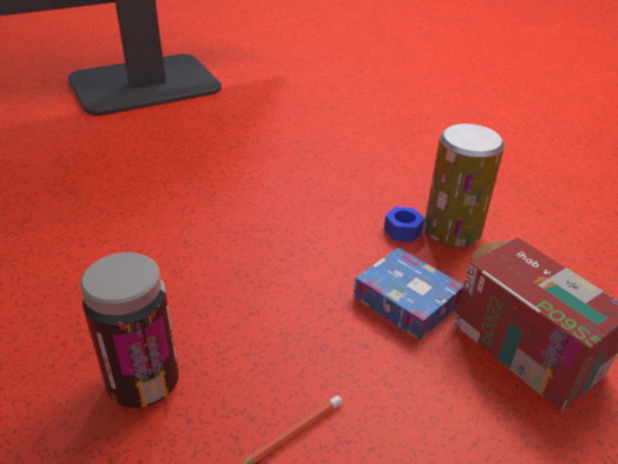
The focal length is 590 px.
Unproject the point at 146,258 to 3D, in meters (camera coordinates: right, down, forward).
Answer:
(-0.122, 0.020, 0.445)

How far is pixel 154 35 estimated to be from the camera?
0.914 metres

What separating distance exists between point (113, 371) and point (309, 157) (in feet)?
1.444

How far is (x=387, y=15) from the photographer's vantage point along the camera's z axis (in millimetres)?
1302

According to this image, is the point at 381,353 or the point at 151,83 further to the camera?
the point at 151,83

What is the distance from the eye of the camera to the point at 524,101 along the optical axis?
96.8cm

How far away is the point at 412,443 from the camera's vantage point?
464 mm

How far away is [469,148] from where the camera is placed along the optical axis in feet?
1.938

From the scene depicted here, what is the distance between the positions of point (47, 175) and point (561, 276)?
61.2 centimetres

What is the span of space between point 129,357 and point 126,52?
61.3cm

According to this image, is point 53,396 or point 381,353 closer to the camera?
point 53,396

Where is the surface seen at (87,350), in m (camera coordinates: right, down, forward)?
(-0.198, 0.105, 0.530)

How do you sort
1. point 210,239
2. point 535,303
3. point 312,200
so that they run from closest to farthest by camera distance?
1. point 535,303
2. point 210,239
3. point 312,200

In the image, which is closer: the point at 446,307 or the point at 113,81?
the point at 446,307

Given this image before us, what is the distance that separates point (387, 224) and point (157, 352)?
12.40 inches

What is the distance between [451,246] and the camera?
65.6 centimetres

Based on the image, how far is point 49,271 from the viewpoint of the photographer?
612 mm

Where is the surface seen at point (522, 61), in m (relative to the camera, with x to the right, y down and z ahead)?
(0.399, -0.318, 1.109)

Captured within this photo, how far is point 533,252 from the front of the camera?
1.748ft

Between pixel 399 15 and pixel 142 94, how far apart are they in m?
0.646

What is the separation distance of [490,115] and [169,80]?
517mm

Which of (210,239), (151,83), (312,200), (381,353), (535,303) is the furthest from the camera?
(151,83)

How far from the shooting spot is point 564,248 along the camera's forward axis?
664 millimetres
